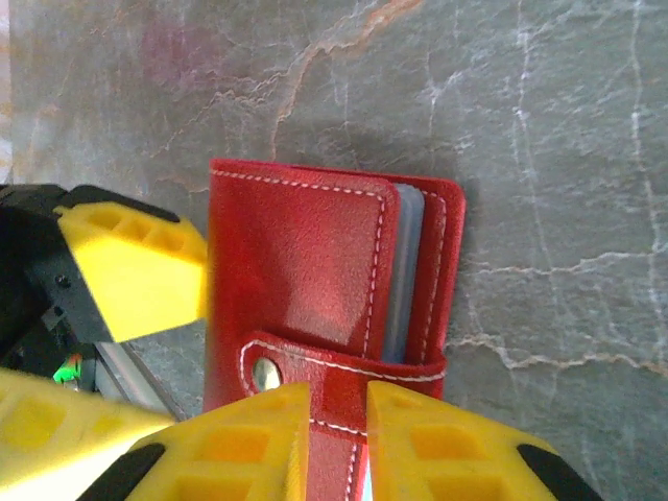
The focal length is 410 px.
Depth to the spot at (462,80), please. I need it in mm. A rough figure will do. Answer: I'd estimate 90 mm.
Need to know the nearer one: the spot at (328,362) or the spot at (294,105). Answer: Pretty sure it's the spot at (328,362).
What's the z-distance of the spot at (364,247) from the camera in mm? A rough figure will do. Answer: 89 mm or so.
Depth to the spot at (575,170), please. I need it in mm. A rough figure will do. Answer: I'd say 76 mm.
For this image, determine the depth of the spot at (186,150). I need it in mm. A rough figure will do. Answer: Looks like 180 mm.
